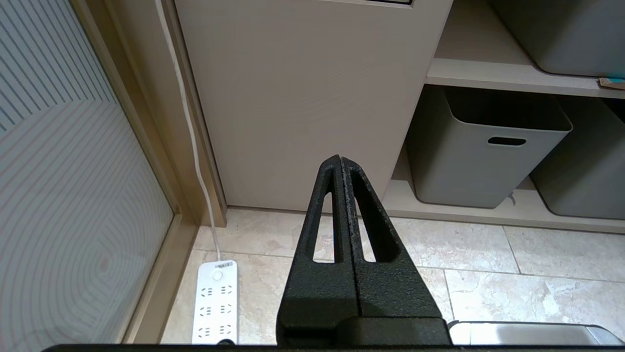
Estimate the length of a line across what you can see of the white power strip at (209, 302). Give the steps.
Physical size ≈ 9.7 cm
Edge pixels: (195, 302), (237, 302)
Size in pixels = 237 - 195 = 42 px
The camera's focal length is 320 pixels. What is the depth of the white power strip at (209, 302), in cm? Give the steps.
Depth = focal length · physical size / size in pixels = 320 · 9.7 / 42 = 73.9 cm
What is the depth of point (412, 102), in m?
0.594
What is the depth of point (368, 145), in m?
0.684
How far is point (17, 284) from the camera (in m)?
0.356
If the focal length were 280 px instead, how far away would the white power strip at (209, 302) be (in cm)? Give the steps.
Depth = focal length · physical size / size in pixels = 280 · 9.7 / 42 = 64.7 cm
